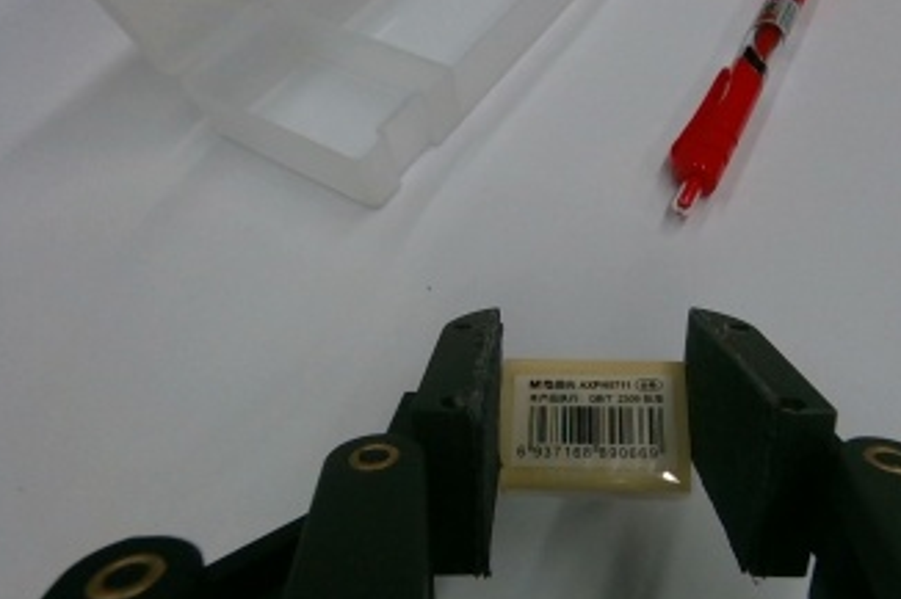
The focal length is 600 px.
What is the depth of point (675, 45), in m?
0.202
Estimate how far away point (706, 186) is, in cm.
16.3
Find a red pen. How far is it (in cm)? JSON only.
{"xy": [703, 147], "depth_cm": 16.5}
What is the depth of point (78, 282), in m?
0.170
